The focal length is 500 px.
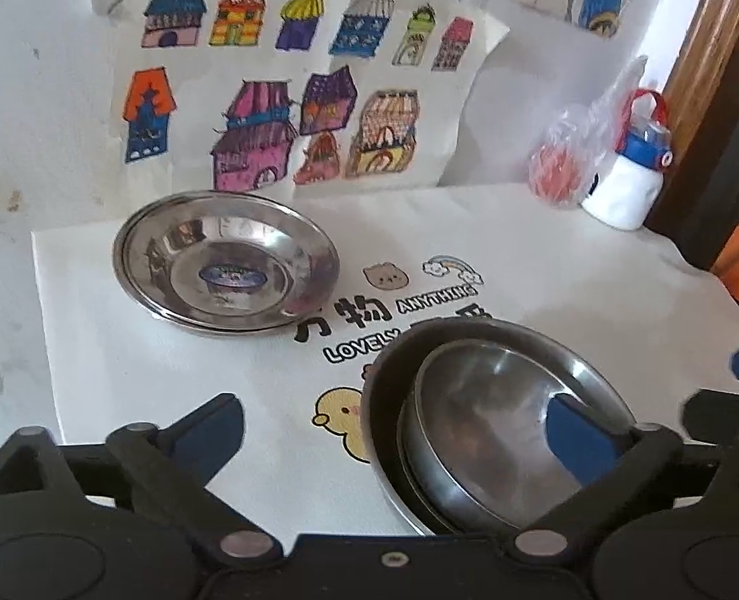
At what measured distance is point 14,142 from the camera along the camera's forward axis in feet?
0.977

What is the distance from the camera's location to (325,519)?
0.252 m

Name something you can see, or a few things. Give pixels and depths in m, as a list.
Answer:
- wider steel plate [390,374]: 0.255 m
- steel bowl [497,421]: 0.254 m
- worktop [625,287]: 0.526 m

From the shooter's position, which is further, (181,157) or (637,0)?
(637,0)

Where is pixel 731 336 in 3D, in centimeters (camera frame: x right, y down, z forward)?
(44.8, 5.0, 50.3)

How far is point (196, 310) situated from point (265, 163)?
18.6cm

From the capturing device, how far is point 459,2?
0.427m

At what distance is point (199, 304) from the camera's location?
0.332 m

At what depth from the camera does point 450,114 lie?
52.8 centimetres

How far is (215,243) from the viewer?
384 millimetres

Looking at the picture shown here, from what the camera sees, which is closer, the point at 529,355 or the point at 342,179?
the point at 529,355

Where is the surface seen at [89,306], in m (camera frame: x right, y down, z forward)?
(-0.198, 0.006, 0.314)

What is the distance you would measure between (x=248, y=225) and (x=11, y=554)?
1.208 feet

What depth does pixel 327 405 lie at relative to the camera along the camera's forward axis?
312 mm

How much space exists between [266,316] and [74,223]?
20.8 centimetres

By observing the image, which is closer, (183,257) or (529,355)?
(529,355)

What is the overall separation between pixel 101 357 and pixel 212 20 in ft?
0.842

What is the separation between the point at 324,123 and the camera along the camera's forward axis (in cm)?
44.8
